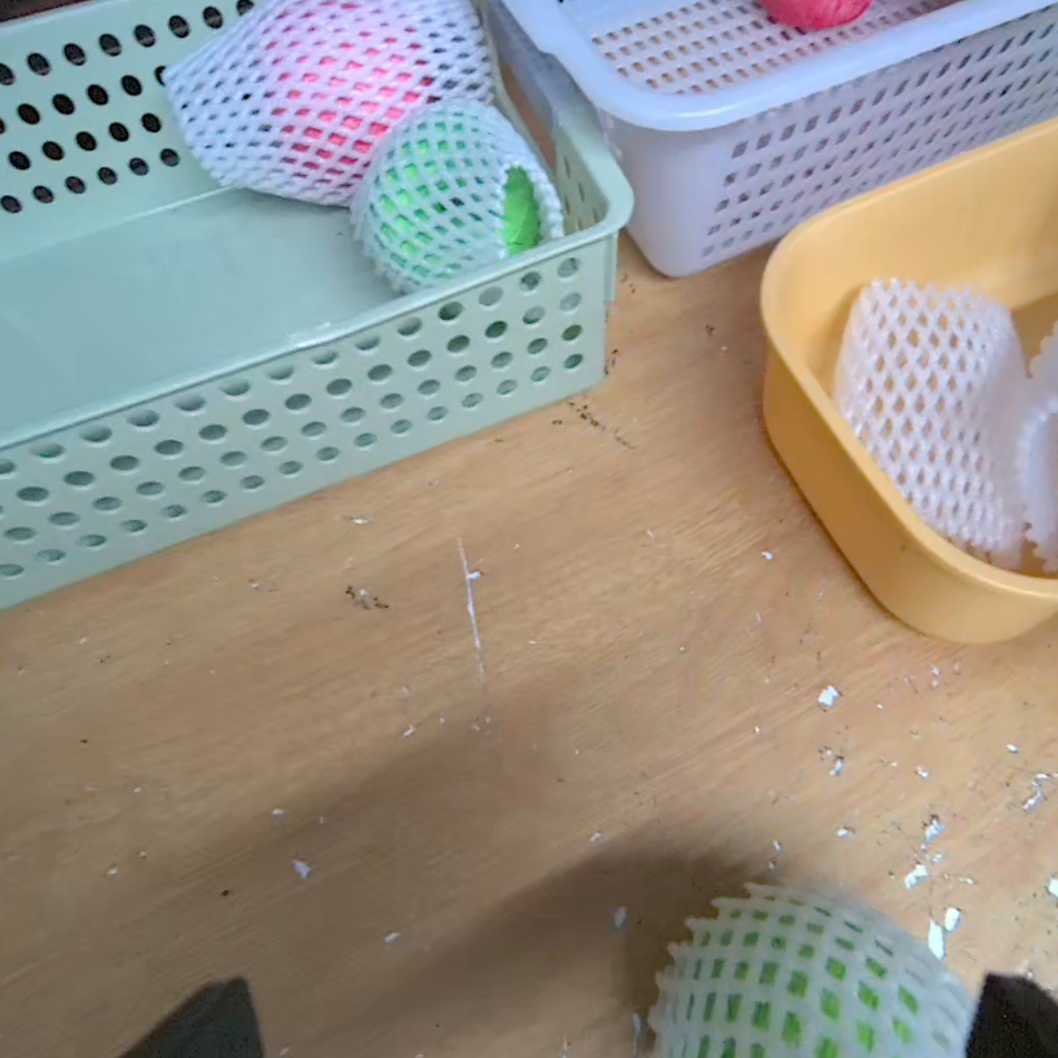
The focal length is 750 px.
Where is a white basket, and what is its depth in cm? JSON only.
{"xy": [755, 120], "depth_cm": 26.1}
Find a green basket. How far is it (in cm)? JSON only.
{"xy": [131, 352], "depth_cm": 33.6}
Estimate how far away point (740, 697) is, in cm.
27.1
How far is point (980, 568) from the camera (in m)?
0.22
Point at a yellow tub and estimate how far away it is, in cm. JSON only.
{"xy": [1015, 222], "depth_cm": 32.5}
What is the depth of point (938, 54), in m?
0.28
